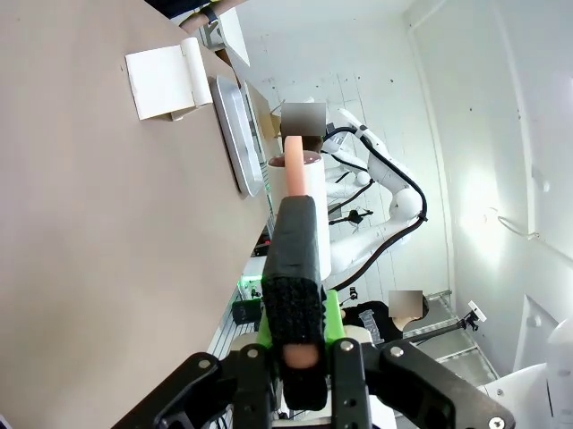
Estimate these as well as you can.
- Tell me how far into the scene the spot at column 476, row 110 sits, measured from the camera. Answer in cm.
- Roughly 251.7 cm.
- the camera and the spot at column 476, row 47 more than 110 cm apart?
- Yes.
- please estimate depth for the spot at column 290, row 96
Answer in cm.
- Roughly 383.1 cm.
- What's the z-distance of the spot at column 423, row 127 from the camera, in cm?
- Roughly 369.4 cm.
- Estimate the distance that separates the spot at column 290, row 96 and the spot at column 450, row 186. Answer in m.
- Roughly 2.271 m.
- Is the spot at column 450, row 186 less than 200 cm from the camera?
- No.
